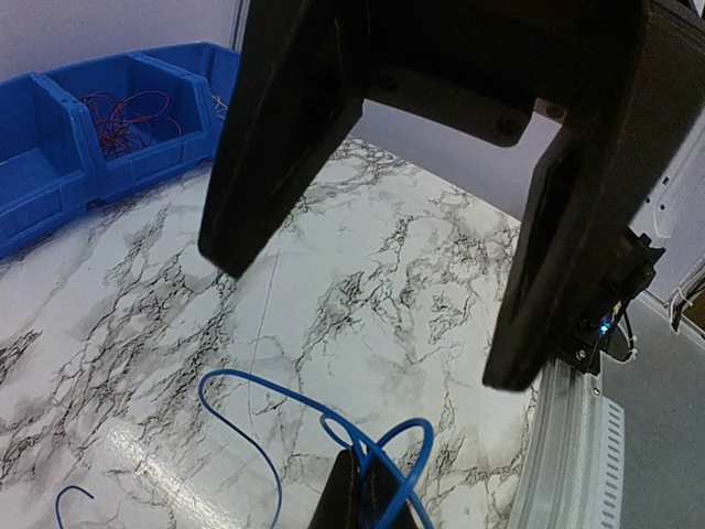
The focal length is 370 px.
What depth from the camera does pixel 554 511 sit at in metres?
0.232

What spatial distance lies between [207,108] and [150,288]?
0.748 ft

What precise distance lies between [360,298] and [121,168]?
0.277 meters

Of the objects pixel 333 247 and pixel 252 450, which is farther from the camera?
pixel 333 247

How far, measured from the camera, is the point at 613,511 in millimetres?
237

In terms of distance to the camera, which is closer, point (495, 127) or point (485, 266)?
point (495, 127)

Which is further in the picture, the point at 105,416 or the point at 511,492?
the point at 511,492

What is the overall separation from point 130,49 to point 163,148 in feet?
0.995

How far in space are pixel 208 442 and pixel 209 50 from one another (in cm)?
59.8

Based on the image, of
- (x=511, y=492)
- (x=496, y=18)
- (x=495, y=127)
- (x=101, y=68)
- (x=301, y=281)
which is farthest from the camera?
(x=101, y=68)

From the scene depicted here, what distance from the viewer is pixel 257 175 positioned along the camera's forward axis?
0.069 meters

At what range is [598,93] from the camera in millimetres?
63

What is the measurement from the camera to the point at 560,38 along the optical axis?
66 mm

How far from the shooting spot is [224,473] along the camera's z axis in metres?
0.204

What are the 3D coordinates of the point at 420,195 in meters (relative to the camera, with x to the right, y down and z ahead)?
(0.088, -0.110, 0.527)

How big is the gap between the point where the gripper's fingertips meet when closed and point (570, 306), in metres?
0.070

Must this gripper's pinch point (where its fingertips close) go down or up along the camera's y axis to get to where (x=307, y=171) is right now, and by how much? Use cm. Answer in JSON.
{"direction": "up", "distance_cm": 7.9}

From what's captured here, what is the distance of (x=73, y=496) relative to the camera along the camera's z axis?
155 millimetres

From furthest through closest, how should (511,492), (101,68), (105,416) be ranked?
(101,68), (511,492), (105,416)

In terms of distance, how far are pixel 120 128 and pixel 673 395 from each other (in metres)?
0.879

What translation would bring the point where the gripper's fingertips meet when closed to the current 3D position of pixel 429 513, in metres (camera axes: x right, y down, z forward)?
(0.047, 0.113, 0.124)

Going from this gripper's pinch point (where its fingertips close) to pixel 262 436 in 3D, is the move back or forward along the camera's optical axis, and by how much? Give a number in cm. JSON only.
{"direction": "forward", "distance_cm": 13.7}

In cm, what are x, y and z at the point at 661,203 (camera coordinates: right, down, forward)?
(30.1, -6.8, 28.2)

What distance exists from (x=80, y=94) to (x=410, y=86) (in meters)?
0.535

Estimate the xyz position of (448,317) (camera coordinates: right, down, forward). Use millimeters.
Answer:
(89, 46, 361)

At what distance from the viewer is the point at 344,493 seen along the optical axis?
6.9cm

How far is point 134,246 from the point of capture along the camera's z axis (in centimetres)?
31.5
